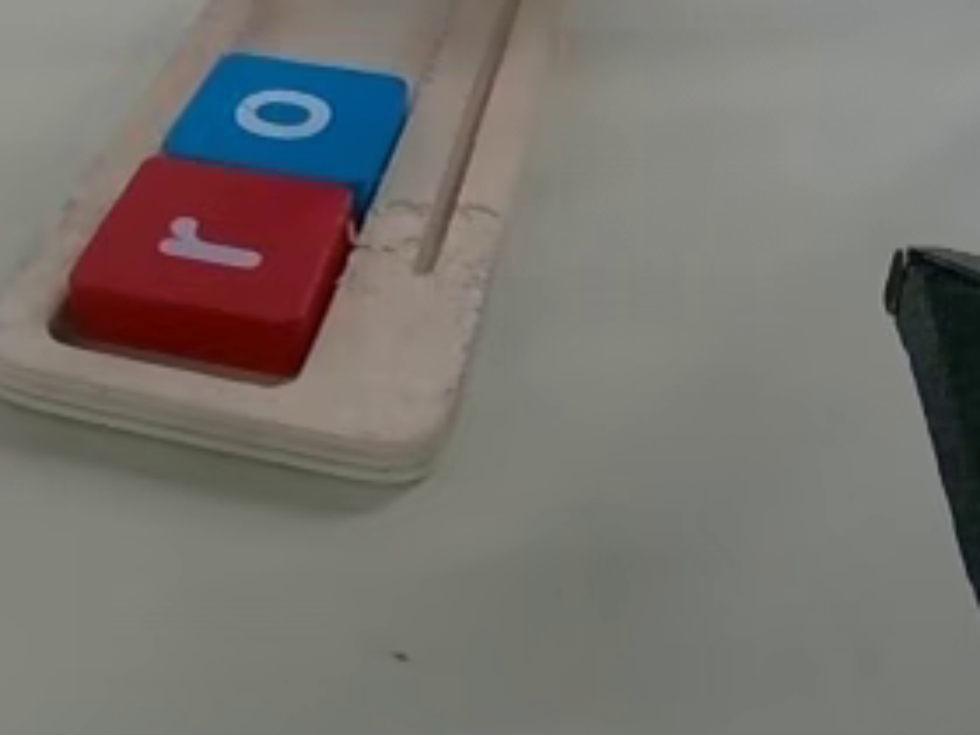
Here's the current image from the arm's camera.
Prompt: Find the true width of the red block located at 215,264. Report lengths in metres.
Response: Just about 0.035 metres.

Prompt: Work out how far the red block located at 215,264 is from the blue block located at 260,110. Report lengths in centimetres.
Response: Roughly 4.1 centimetres.

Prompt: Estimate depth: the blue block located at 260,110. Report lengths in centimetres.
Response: About 22.0 centimetres from the camera.

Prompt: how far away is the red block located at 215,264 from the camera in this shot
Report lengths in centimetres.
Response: I'd estimate 18.7 centimetres.

